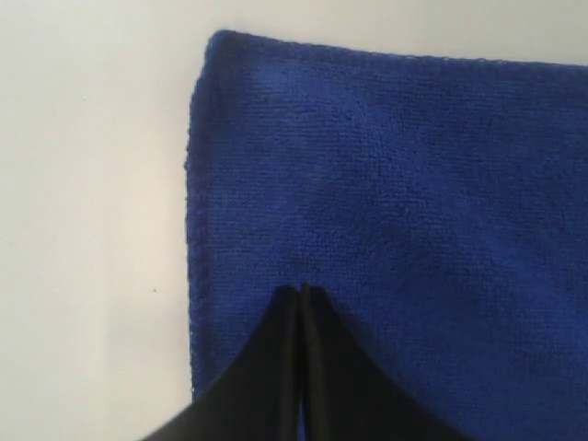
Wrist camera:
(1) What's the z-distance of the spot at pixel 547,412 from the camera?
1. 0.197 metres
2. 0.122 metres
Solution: 2
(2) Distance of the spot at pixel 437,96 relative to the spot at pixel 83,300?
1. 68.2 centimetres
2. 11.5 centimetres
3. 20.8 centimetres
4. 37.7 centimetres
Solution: 2
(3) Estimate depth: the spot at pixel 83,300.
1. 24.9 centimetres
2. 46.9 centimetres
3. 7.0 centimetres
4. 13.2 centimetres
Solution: 4
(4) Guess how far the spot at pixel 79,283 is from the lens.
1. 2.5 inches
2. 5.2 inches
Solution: 2
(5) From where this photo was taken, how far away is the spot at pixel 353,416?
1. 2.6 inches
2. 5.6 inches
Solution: 1
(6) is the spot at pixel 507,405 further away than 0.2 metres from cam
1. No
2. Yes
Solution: 1
